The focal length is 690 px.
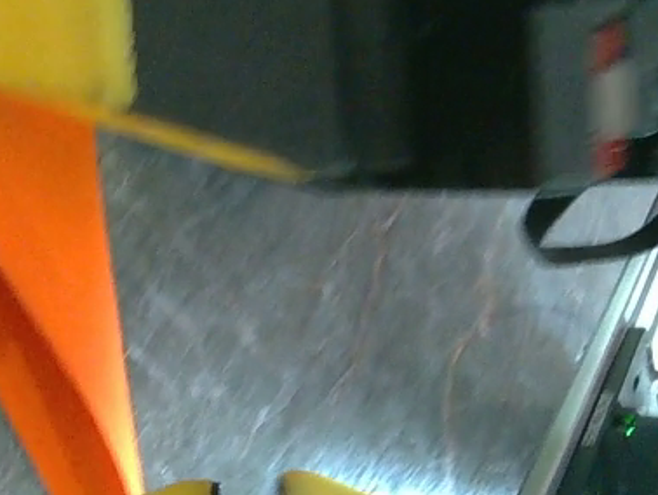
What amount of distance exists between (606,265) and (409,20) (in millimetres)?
350

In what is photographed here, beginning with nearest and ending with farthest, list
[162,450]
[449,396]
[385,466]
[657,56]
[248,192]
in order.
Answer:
[657,56] → [162,450] → [248,192] → [385,466] → [449,396]

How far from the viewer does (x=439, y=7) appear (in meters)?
0.112

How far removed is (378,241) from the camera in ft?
0.741

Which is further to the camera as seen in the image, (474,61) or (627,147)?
(627,147)

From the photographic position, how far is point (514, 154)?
0.095 metres

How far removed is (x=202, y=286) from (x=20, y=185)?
0.173 feet

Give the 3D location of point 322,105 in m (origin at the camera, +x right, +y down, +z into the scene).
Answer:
(-0.001, -0.022, 0.106)

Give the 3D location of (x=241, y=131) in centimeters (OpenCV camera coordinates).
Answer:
(-1.3, -1.7, 10.3)

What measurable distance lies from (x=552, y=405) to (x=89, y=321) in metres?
0.269

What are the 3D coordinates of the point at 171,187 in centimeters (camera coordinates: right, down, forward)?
(-3.7, -1.4, 15.6)

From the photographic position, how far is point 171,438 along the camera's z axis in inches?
5.94

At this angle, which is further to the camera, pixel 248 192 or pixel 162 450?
pixel 248 192

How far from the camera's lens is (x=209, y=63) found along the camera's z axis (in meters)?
0.100

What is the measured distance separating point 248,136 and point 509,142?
3.7 cm

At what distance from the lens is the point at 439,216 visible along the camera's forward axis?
261mm

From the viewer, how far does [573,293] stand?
37.7 centimetres

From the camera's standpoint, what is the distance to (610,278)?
1.416ft

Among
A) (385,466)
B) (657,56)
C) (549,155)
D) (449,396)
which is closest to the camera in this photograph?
(549,155)

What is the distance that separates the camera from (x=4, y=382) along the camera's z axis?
0.118 m

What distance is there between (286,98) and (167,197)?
0.196 feet

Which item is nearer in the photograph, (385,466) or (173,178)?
(173,178)

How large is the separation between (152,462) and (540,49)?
112 millimetres
